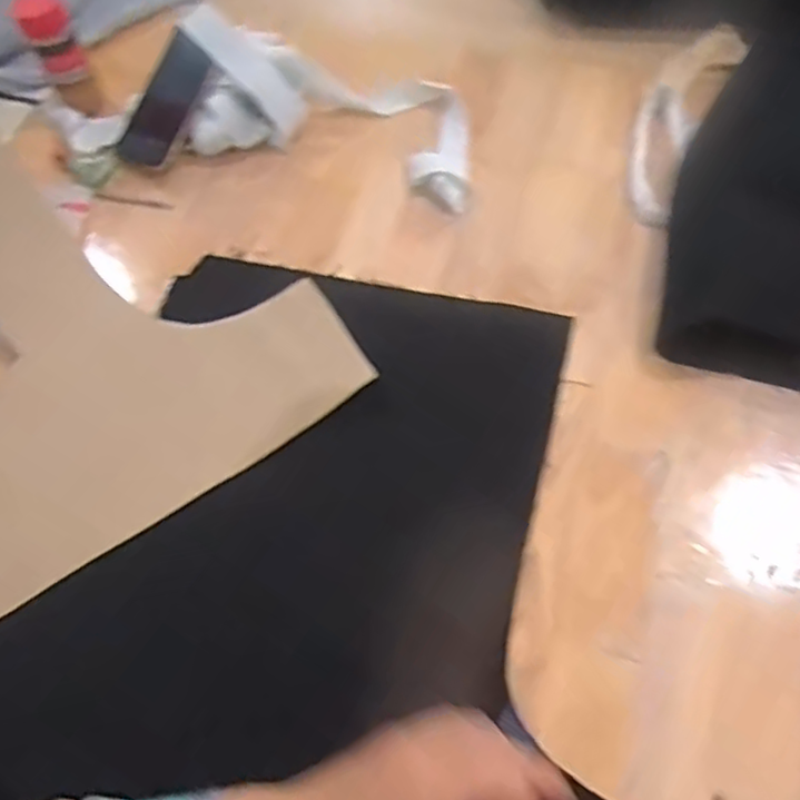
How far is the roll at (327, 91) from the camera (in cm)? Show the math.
Endpoints: (200, 100), (470, 165)
Physical size: about 25.2 cm
Size in pixels = sqrt((470 - 200)^2 + (165 - 100)^2) = 278 px
Focal length: about 730 px
Depth = focal length * physical size / size in pixels = 730 * 25.2 / 278 = 66.2 cm
